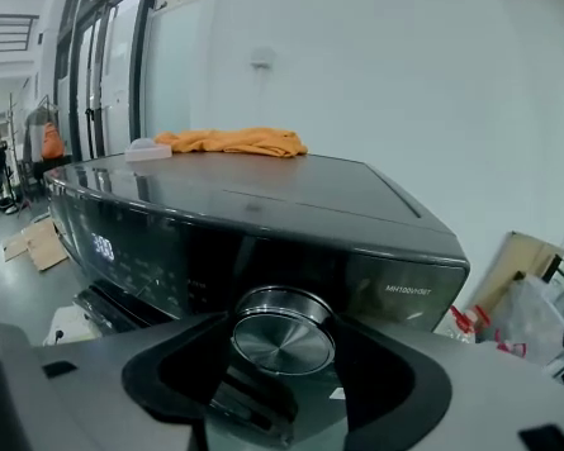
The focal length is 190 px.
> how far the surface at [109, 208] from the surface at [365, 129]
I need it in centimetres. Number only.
82.3
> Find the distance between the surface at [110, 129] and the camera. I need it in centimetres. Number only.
147.5
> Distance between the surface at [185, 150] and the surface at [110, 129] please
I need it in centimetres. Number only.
209.6
